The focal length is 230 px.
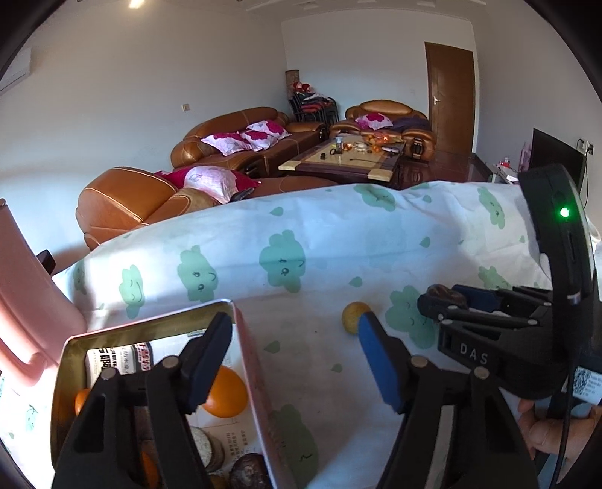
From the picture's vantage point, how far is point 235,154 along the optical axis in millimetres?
1934

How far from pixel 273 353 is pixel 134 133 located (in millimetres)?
2526

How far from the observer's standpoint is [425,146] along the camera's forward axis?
2513mm

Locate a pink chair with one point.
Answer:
(26, 301)

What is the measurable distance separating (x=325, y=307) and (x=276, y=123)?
3183mm

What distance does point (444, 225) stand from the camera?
0.216m

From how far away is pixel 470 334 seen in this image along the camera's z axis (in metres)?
0.084

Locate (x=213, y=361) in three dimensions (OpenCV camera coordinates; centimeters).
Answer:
(-3.4, 4.3, 8.5)

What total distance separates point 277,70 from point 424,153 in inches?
114.80

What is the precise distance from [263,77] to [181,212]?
343.9 centimetres

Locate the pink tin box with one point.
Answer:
(256, 380)

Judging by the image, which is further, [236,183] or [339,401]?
[236,183]

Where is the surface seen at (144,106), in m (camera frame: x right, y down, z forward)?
(-1.542, -1.551, 1.608)

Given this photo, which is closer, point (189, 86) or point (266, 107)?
point (189, 86)

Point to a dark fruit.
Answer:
(248, 472)

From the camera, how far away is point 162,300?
22.9cm

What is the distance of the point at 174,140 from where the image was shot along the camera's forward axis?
209.0 centimetres

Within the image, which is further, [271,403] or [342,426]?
[271,403]

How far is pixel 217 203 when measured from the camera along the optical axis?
110.7 cm

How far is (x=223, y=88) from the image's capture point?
2.385 metres
